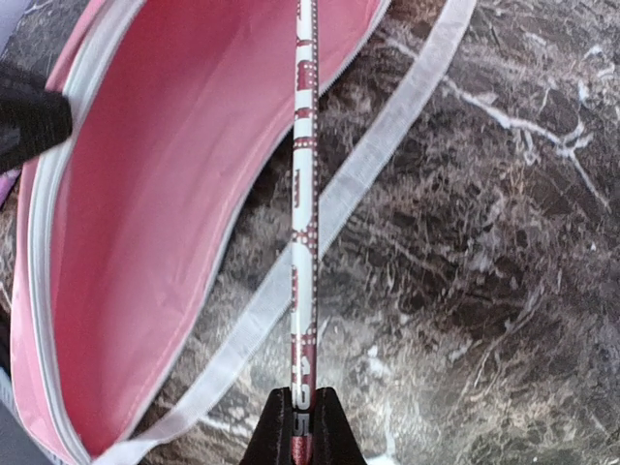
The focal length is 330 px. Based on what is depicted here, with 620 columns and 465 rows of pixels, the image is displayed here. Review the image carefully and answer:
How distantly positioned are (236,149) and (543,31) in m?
0.22

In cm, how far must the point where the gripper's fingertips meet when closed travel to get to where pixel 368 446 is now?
11.2

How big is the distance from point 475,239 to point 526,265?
3.5 centimetres

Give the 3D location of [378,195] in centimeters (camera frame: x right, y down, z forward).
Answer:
(4.2, -2.1, 17.7)

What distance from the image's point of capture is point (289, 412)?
0.08 metres

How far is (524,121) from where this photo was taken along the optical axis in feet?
0.52

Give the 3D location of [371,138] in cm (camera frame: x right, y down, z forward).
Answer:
(4.0, -5.4, 18.0)

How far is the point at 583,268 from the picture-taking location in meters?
0.14

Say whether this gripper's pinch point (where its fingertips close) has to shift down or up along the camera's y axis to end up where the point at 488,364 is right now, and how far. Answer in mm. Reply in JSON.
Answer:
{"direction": "down", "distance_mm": 21}

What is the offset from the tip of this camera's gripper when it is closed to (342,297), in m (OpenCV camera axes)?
(0.022, -0.017, 0.084)

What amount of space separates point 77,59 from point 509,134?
0.20m

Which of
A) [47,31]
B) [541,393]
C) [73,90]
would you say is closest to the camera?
[73,90]

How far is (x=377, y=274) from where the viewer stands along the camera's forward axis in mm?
174

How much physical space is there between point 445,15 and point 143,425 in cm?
36.2

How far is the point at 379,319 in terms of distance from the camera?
0.565ft

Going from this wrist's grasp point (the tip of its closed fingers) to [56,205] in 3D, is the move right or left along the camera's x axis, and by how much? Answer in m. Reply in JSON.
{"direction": "left", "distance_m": 0.088}

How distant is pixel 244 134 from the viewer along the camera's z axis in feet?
0.61

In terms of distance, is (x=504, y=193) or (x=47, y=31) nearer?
(x=504, y=193)

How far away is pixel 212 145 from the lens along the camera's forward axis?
182 mm

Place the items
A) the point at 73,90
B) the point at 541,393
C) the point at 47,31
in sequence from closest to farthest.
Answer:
the point at 73,90 → the point at 541,393 → the point at 47,31

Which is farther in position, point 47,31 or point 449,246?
point 47,31

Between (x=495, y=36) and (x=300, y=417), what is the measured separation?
232mm

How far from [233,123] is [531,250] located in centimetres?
18.4

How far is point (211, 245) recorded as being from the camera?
0.639 feet

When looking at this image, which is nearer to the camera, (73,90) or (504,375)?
(73,90)

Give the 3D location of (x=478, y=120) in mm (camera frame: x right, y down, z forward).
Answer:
(102, -65, 165)

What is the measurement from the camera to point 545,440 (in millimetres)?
139
